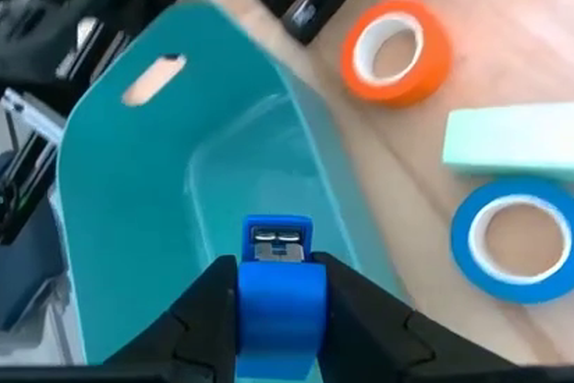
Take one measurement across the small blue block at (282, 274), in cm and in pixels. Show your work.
True span ≈ 3.5 cm
Edges: (282, 216), (282, 379)
Apparent span = 379 − 216 = 163 px
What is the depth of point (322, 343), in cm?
8.9
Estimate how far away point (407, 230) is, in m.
0.279
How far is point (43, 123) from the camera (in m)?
0.456
